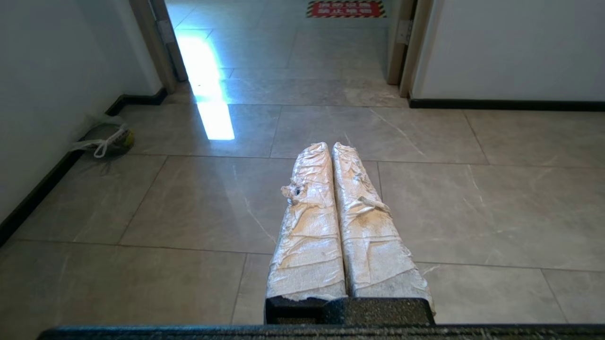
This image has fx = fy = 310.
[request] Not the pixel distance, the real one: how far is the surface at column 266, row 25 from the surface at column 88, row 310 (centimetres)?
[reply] 201.3 centimetres.
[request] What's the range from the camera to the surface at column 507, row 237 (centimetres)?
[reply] 89.9 centimetres.
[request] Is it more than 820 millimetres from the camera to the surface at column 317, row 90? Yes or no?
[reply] Yes.
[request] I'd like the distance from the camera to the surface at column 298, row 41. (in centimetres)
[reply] 197.8 centimetres.
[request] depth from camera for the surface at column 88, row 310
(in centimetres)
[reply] 78.5 centimetres.
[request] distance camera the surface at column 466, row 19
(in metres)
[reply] 1.122 metres.
